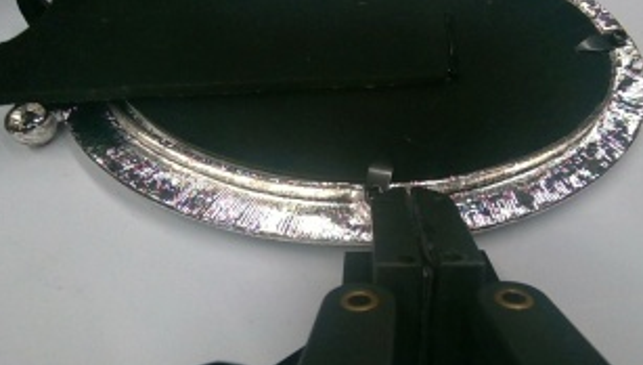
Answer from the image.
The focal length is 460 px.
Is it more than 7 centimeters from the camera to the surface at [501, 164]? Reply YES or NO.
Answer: YES.
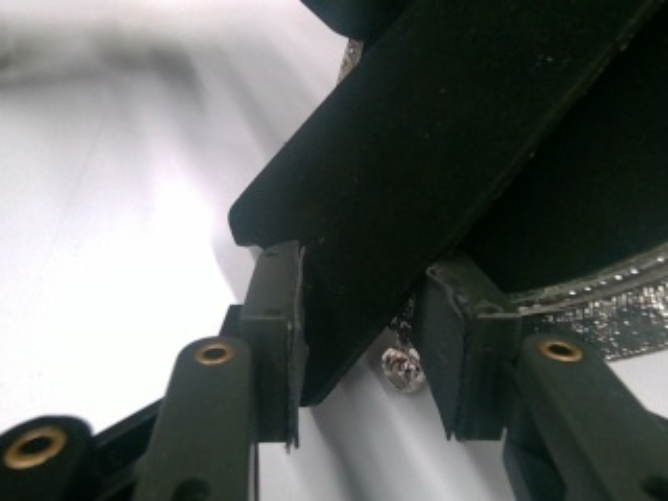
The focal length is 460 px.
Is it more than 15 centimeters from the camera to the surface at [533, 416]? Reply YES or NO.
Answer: NO.
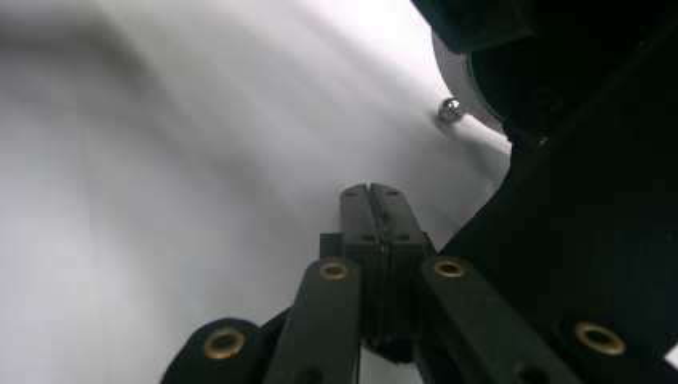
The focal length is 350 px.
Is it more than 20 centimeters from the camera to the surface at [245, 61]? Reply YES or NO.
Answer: NO.
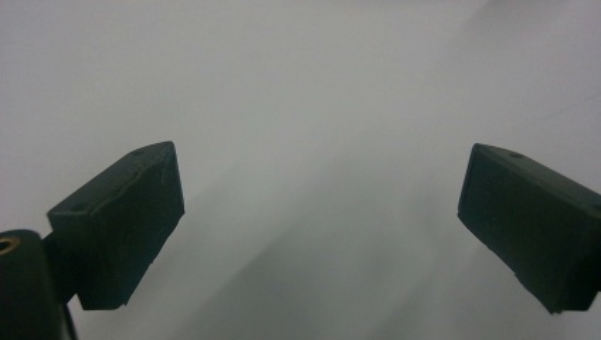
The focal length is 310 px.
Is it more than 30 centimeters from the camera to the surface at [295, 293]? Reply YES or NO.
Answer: NO.
